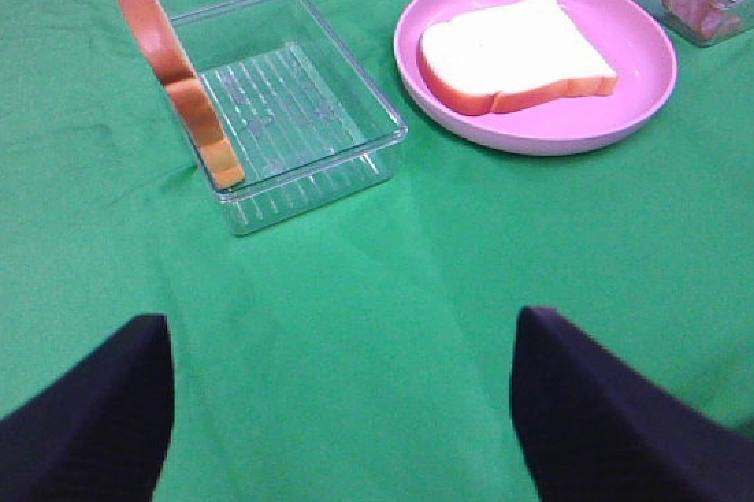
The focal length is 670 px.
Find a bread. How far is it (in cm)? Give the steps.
Pixel: (516, 56)
Edges: (420, 72), (589, 43)
Apparent size = sqrt((589 - 420)**2 + (72 - 43)**2) = 171 px
Physical size ~ 13.4 cm
Distance from the camera = focal length * physical size / apparent size = 670 * 13.4 / 171 = 52.5 cm
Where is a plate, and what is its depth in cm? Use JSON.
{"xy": [630, 38], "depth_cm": 54.6}
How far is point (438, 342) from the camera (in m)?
0.39
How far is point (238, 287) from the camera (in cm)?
41.8
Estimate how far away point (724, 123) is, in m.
0.50
